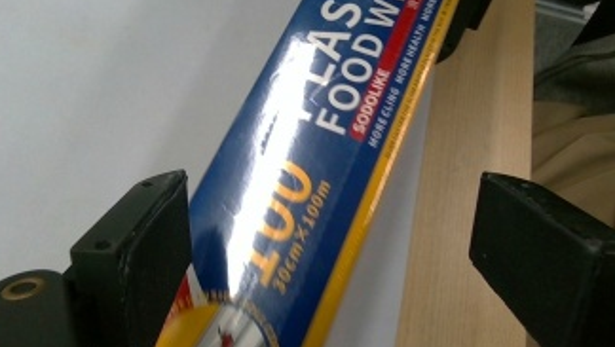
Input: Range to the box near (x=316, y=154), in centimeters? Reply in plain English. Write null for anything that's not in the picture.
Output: The range from the camera to the box near (x=316, y=154) is 12.8 centimeters.
